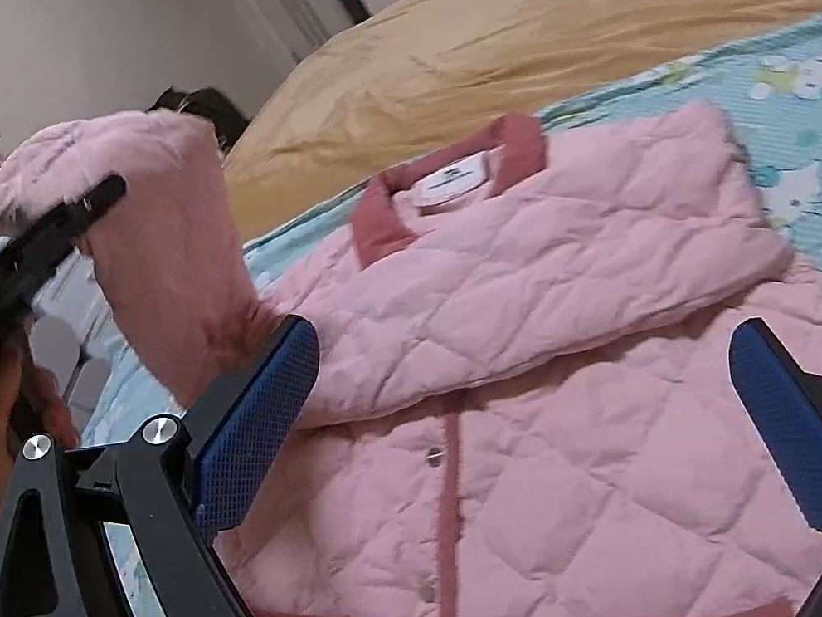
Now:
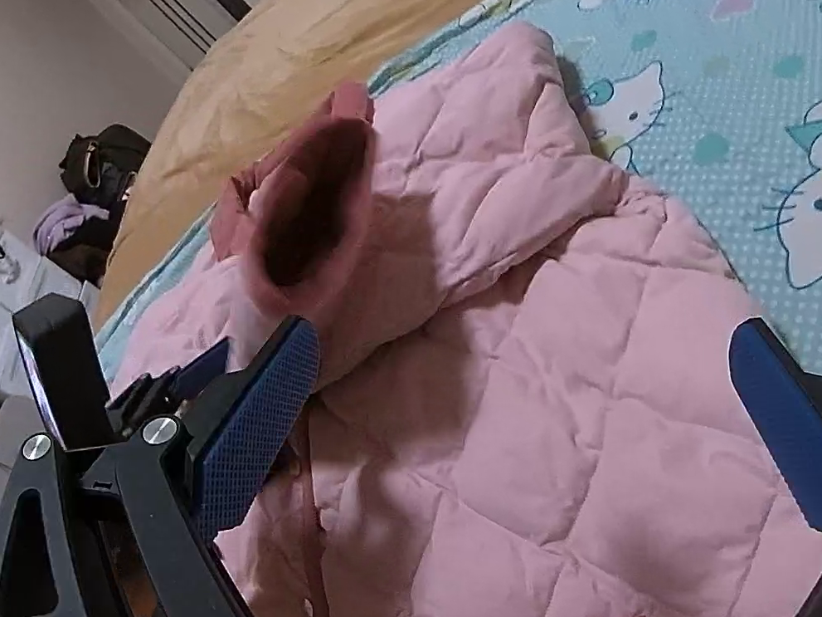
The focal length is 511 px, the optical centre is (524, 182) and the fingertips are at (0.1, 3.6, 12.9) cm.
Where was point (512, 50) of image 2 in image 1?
[706, 126]
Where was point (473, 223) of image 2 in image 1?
[674, 267]
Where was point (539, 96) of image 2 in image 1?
[729, 172]
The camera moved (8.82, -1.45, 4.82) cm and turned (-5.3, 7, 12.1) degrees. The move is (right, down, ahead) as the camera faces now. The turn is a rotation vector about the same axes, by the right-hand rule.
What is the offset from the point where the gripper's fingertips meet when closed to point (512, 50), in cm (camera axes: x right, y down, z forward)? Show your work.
In image 1: (706, 126)
Lens distortion: too large to triangulate
Estimated depth: about 34.5 cm
Right of the camera: about -0.8 cm
Down from the camera: about -9.2 cm
From the fingertips = (right, down, depth) - fingertips = (-0.8, -9.2, 34.5) - (0.1, 3.6, 12.9) = (-0.9, -12.8, 21.6) cm
If I closed now, would that point be between the fingertips? no
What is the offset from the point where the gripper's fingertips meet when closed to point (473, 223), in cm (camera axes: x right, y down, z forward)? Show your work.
In image 1: (674, 267)
Lens distortion: small
Without the rotation = (674, 267) rotated by (5.3, -7, -12.1) degrees = (617, 192)
Disparity in x = 617 - 473 = 144 px
Pixels from centre = 617 - 524 = 93 px
Depth = (focal length * move right - pixels from centre * move ahead) / disparity = (511 * 8.82 - 93 * 4.82) / 144 = (4507.02 - 448.26) / 144 = 4058.76 / 144 = 28.2 cm
Right of the camera = (x - centre x) * depth / focal length = (473 - 524) * 28.2 / 511 = -2.8 cm
Down from the camera = (y - centre y) * depth / focal length = (223 - 182) * 28.2 / 511 = 2.3 cm
From the fingertips = (right, down, depth) - fingertips = (-2.8, 2.3, 28.2) - (0.1, 3.6, 12.9) = (-2.9, -1.3, 15.3) cm
If I closed now, would that point be between the fingertips? no
